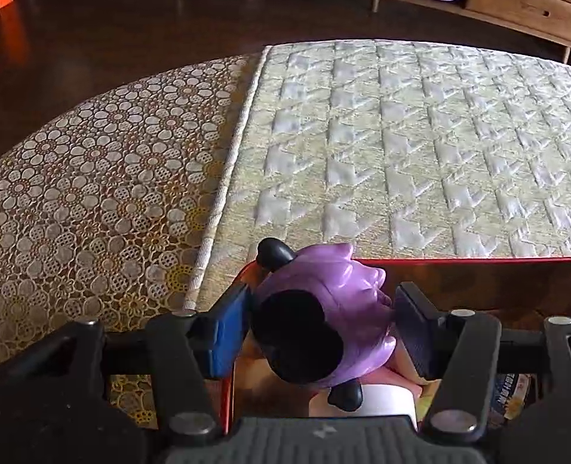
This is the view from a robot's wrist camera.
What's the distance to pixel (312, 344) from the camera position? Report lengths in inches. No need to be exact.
5 in.

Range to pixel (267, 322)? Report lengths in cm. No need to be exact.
14 cm.

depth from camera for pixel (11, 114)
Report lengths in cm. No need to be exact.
111 cm.

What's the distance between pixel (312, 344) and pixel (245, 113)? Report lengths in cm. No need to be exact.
25 cm.

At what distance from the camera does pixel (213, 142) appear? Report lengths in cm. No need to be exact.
33 cm.

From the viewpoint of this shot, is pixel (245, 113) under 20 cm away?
No.

